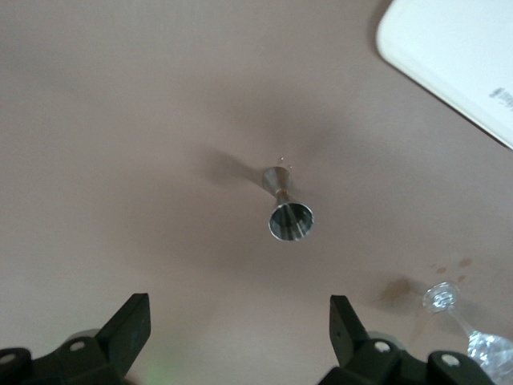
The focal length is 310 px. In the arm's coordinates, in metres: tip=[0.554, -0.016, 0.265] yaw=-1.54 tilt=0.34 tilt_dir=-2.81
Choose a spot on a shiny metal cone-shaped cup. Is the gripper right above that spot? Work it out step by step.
Shiny metal cone-shaped cup: pixel (291, 222)
Spot straight below the gripper: (228, 161)
Error right in the picture ≈ 0.063 m
Error up in the picture ≈ -0.040 m
Picture right, in the arm's axes = (cos(yaw), sin(yaw)) = (cos(-1.54), sin(-1.54)) = (0.031, -1.000)
Picture up, in the arm's axes = (-sin(yaw), cos(yaw)) = (1.000, 0.031)
Move = error right × picture right + error up × picture up = 0.063 × (0.031, -1.000) + (-0.040) × (1.000, 0.031) = (-0.038, -0.064) m
Target = tip + move = (0.554, -0.016) + (-0.038, -0.064) = (0.516, -0.080) m
Length of the move = √((-0.038)² + (-0.064)²) = 0.074 m
Lined up (within 0.02 m)? 0.074 ≥ 0.02, so no
